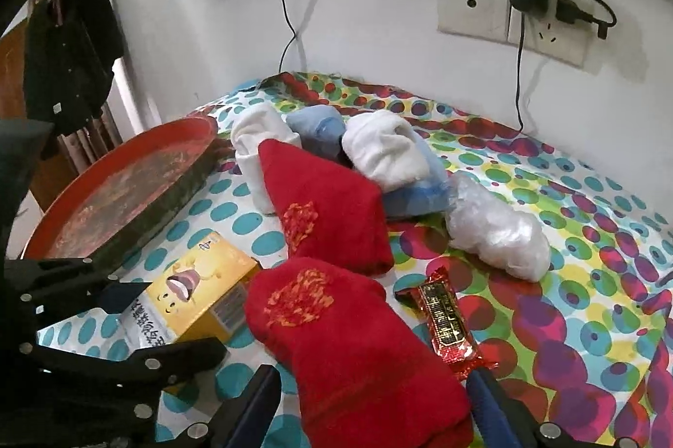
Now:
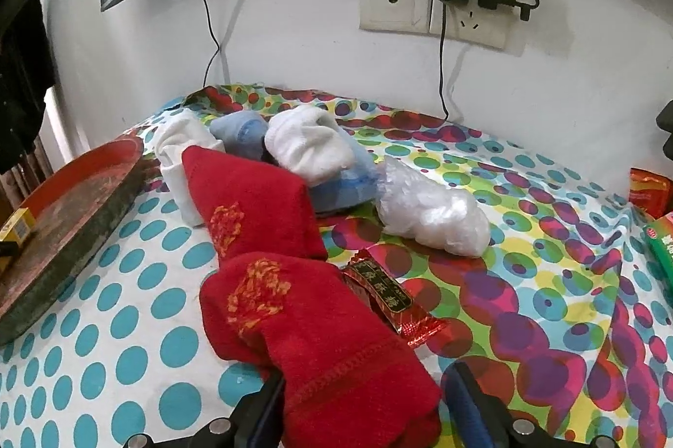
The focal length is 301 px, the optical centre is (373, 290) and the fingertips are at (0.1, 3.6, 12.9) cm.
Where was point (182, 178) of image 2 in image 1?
[257, 169]
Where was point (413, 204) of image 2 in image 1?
[481, 224]
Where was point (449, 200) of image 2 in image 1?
[515, 223]
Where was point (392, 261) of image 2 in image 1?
[453, 275]
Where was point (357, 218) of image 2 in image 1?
[425, 227]
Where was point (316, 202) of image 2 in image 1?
[388, 207]
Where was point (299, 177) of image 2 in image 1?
[374, 184]
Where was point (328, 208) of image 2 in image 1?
[399, 213]
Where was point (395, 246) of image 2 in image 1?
[459, 260]
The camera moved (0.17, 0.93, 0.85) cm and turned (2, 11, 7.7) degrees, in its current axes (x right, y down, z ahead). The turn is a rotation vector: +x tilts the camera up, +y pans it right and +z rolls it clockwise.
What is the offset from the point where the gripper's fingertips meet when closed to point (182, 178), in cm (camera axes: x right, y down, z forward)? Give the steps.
In image 1: (257, 169)
Lens distortion: too large to triangulate
Depth ≈ 16.0 cm
Right of the camera ≈ -12.7 cm
Down from the camera ≈ -7.5 cm
Offset = (right, down, depth) - fingertips = (-12.7, -7.5, 16.0) - (0.1, 3.6, 12.9) = (-12.8, -11.1, 3.1) cm
Between the fingers? no
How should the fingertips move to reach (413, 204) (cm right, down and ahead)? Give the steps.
In image 1: (481, 224)
Lens distortion: too large to triangulate
Depth ≈ 15.9 cm
Right of the camera ≈ 2.2 cm
Down from the camera ≈ -4.7 cm
Offset = (right, down, depth) - fingertips = (2.2, -4.7, 15.9) - (0.1, 3.6, 12.9) = (2.1, -8.3, 3.0) cm
Between the fingers? no
